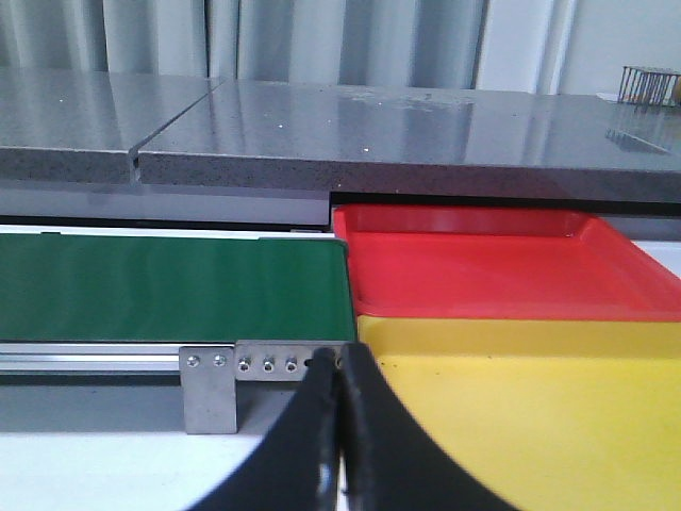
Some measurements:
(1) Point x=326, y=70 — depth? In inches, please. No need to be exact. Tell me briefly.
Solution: Measured from the camera, point x=326, y=70 is 45 inches away.
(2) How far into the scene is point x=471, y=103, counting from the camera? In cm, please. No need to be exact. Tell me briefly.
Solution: The z-distance from the camera to point x=471, y=103 is 99 centimeters.
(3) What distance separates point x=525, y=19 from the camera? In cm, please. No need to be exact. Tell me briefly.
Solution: The distance from the camera to point x=525, y=19 is 112 centimeters.
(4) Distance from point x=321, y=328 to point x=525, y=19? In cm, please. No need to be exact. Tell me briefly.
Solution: From point x=525, y=19 to point x=321, y=328 it is 102 centimeters.
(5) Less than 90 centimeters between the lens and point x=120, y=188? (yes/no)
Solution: yes
